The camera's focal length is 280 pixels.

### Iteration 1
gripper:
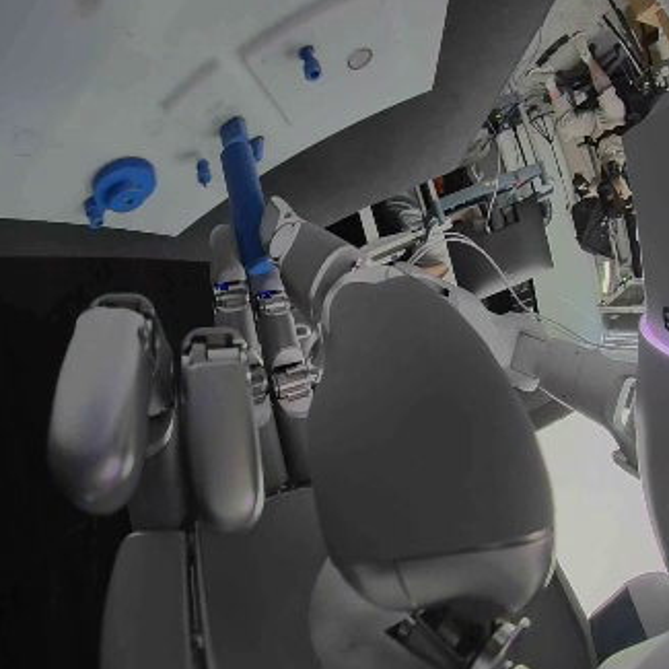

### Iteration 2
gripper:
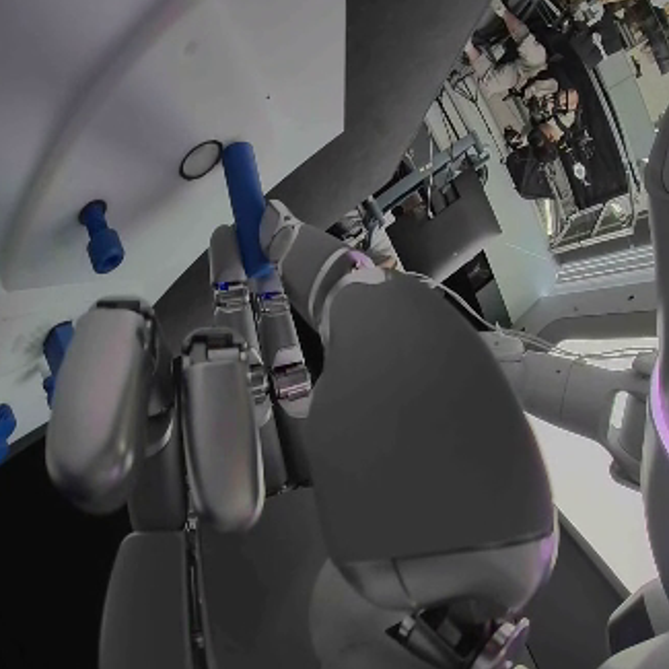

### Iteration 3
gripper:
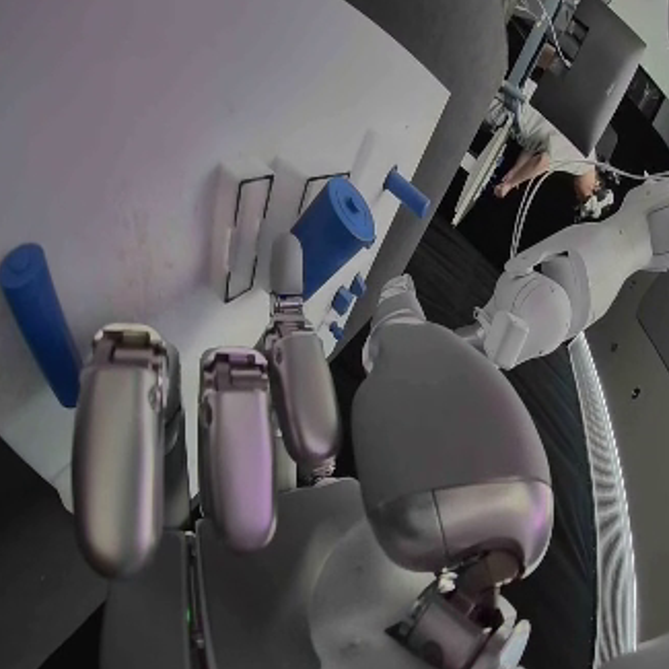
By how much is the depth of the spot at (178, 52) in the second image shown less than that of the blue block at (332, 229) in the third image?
6.0 centimeters
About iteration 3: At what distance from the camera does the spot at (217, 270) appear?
11.9 centimeters
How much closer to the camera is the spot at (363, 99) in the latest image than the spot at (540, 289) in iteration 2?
277.2 centimeters
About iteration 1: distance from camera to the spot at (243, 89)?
17.8 centimeters
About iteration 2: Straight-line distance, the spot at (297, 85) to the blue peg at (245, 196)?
5.2 centimeters
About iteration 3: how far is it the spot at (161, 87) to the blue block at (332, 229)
7.9 centimeters
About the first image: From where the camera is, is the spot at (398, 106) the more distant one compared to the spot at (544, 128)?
nope
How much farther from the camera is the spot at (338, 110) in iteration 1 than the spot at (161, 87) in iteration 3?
19.7 centimeters
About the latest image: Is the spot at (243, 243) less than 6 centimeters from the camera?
nope
